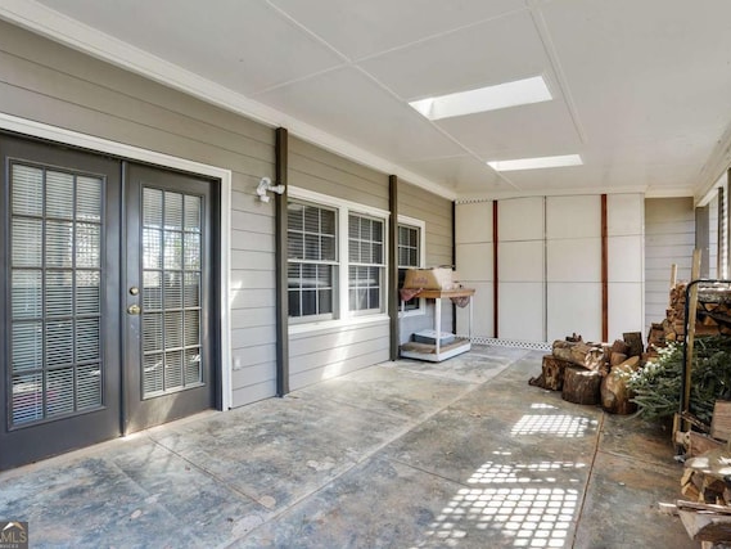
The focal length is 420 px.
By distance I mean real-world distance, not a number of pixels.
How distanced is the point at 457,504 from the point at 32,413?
2.64 metres

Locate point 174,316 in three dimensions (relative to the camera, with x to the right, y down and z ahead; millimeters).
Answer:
(-1561, 344, 3384)

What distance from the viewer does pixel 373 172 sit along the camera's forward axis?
5.61 m

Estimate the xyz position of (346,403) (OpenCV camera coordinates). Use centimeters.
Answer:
(-19, 122, 398)

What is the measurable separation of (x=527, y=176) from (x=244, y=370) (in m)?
4.99

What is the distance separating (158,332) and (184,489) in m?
1.35

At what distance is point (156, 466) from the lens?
2606mm

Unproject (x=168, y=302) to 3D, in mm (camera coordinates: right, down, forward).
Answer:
(-1581, 226, 3339)

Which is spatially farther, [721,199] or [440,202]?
[440,202]

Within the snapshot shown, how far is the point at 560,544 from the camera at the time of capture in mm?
1944

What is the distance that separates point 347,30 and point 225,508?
113 inches

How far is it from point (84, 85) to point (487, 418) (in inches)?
155

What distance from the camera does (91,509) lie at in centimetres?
212

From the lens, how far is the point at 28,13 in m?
2.40

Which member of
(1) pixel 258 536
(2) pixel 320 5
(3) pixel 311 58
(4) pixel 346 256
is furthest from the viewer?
(4) pixel 346 256

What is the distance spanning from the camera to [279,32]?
2678 millimetres

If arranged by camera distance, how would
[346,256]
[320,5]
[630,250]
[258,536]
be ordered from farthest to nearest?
1. [630,250]
2. [346,256]
3. [320,5]
4. [258,536]

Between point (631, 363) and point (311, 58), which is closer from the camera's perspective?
point (311, 58)

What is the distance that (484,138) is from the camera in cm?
471

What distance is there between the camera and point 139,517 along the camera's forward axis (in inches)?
81.5

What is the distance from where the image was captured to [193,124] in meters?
3.42

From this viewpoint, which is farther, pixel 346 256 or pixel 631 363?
pixel 346 256

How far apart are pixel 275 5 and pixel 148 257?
6.51ft
